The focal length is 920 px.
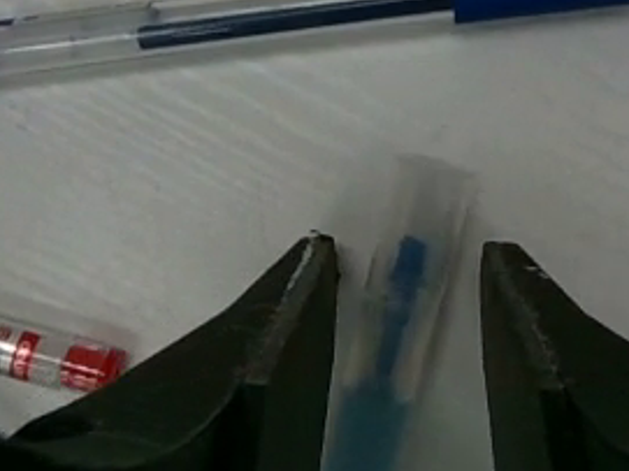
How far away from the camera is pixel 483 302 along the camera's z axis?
0.466 ft

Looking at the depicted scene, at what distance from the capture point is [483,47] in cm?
14.3

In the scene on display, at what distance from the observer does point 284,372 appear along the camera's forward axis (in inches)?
3.90

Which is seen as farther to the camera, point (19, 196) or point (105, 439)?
point (19, 196)

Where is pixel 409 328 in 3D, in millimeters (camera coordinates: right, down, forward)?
(16, 15, 153)

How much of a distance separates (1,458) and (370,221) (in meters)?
0.11

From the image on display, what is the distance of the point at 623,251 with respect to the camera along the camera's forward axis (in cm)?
14.7

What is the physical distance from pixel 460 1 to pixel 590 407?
7.6cm

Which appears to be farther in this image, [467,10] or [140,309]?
[140,309]

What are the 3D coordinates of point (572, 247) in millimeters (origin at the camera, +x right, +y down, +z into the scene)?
(42, 2, 148)

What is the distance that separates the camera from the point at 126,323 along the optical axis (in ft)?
0.52

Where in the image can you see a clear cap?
(409, 242)

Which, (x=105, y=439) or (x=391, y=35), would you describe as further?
(x=391, y=35)

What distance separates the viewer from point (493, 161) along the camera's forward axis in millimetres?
146

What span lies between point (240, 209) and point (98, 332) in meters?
0.03

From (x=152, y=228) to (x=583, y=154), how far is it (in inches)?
2.82

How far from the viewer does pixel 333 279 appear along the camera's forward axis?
0.478ft

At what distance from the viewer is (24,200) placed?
6.13 inches
